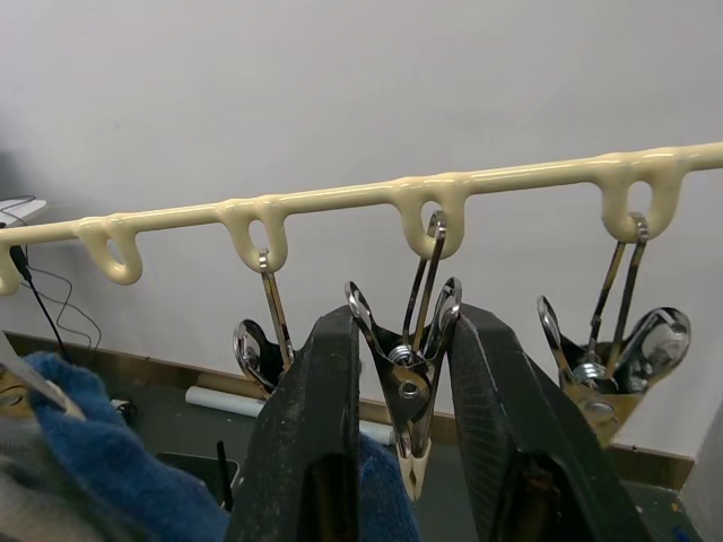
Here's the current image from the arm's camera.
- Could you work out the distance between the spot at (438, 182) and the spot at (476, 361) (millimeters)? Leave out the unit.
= 50
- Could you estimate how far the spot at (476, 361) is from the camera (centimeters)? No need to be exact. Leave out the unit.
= 8
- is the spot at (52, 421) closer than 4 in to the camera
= No
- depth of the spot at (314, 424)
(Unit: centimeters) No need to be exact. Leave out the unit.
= 6
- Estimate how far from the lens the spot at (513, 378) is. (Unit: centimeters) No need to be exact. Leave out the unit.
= 7
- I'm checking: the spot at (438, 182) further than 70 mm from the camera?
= Yes
